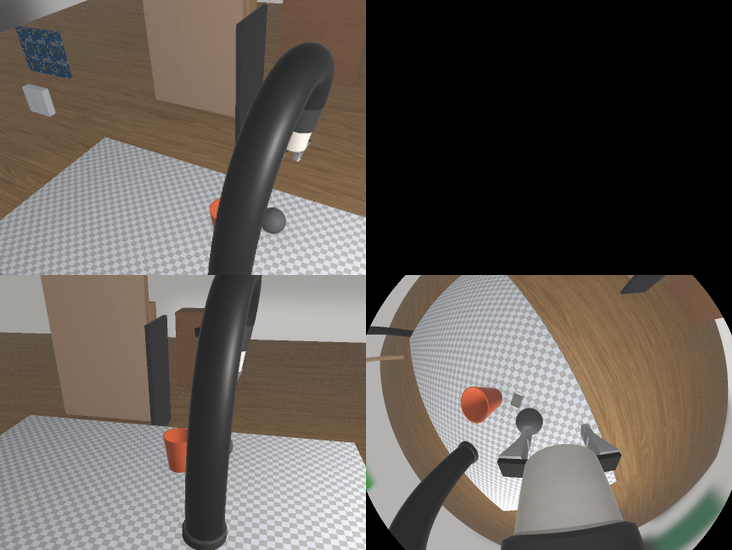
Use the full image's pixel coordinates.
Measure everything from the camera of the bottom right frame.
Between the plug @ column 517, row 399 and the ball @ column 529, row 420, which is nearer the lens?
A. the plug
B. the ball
B
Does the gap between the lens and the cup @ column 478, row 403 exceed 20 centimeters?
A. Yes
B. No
A
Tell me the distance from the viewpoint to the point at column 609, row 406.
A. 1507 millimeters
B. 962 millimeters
B
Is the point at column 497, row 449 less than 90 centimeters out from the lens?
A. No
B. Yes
B
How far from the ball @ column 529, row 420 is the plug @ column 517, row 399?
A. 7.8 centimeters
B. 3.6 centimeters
A
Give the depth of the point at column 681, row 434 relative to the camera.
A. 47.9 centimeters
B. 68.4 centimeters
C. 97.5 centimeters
C
